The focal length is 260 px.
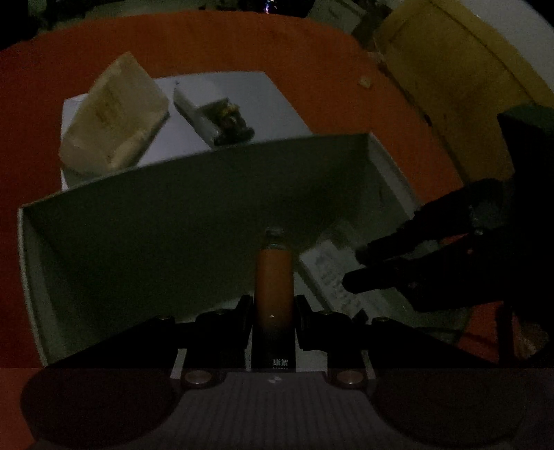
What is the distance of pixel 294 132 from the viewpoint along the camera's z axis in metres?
0.35

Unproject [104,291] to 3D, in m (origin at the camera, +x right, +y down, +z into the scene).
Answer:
(-0.167, 0.049, 0.201)

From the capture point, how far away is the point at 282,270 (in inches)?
5.57

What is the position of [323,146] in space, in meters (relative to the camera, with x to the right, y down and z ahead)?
(0.041, -0.089, 0.236)

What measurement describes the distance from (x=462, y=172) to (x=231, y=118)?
0.74m

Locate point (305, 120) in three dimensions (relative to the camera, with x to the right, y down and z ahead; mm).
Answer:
(41, -194, 391)

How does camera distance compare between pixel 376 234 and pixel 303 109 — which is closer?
pixel 376 234

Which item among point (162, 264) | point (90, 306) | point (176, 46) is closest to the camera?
point (90, 306)

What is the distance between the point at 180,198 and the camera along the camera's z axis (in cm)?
19.4

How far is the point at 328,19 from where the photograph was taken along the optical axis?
2.674ft

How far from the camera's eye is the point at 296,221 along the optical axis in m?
0.31

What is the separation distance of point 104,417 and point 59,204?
0.15 meters

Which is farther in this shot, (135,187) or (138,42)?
(138,42)

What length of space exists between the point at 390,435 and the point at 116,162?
0.27 m

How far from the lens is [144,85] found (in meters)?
0.23

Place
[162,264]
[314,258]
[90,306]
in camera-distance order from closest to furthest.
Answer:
[90,306] < [162,264] < [314,258]

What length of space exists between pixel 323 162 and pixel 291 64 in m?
0.35

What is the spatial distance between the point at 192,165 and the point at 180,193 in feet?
0.09

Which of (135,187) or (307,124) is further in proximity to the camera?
(307,124)

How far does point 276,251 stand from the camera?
146 mm

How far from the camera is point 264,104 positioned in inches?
13.97

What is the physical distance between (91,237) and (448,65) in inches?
37.99

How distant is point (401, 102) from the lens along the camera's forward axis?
0.60 metres
